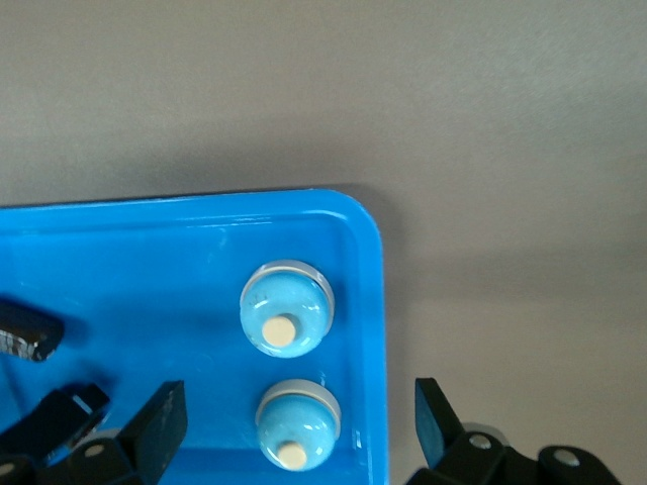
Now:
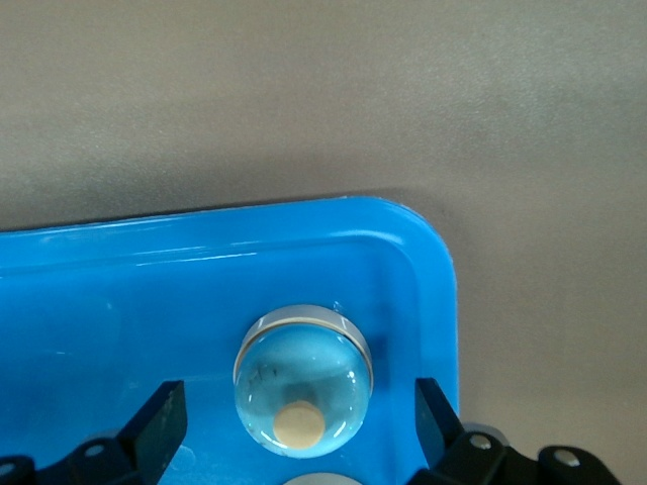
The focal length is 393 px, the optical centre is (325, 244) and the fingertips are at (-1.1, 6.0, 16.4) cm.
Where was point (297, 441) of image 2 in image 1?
[277, 340]
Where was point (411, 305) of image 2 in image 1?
[355, 262]
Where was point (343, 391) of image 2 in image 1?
[310, 314]
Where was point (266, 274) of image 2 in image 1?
[265, 237]
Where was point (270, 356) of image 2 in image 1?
[264, 288]
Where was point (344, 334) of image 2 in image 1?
[314, 280]
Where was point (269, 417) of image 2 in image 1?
[260, 326]
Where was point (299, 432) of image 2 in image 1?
[278, 335]
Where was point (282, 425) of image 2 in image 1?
[268, 330]
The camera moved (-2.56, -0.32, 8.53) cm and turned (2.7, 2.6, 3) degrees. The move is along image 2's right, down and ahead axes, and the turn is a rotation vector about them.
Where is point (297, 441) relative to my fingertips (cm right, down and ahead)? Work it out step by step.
Match in image 1: (277, 340)
Lens distortion: small
With the camera's turn undone = (277, 340) rotated by (-2.7, -2.6, -3) degrees = (264, 363)
Parallax in y = 363 - 441 = -78 px
Pixels from centre = 363 - 244 = 119 px
Depth = (focal length · move down - pixels from centre · move ahead) / parallax = (393 · (-0.32) - 119 · 8.53) / (-78) = (-125.76 - 1015.07) / (-78) = -1140.83 / (-78) = 14.6 cm
Right of the camera = (x - centre x) · depth / focal length = (297 - 325) · 14.6 / 393 = -1.0 cm
Down from the camera = (y - centre y) · depth / focal length = (441 - 244) · 14.6 / 393 = 7.3 cm
Offset = (right, down, depth) - fingertips = (-1.0, 7.3, 14.6) - (-1.1, 6.0, 16.4) = (0.1, 1.3, -1.8) cm
Is that point where the fingertips would close? maybe
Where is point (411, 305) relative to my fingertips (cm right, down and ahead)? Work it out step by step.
Match in image 1: (355, 262)
Lens distortion: small
With the camera's turn undone = (355, 262) rotated by (-2.7, -2.6, -3) degrees = (339, 279)
Parallax in x = 339 - 411 = -72 px
Pixels from centre = 339 - 325 = 14 px
Depth = (focal length · move right - pixels from centre · move ahead) / parallax = (393 · (-2.56) - 14 · 8.53) / (-72) = (-1006.08 - 119.42) / (-72) = -1125.5 / (-72) = 15.6 cm
Right of the camera = (x - centre x) · depth / focal length = (411 - 325) · 15.6 / 393 = 3.4 cm
Down from the camera = (y - centre y) · depth / focal length = (305 - 244) · 15.6 / 393 = 2.4 cm
Offset = (right, down, depth) - fingertips = (3.4, 2.4, 15.6) - (-1.1, 6.0, 16.4) = (4.5, -3.6, -0.8) cm
Is that point where the fingertips would close? no
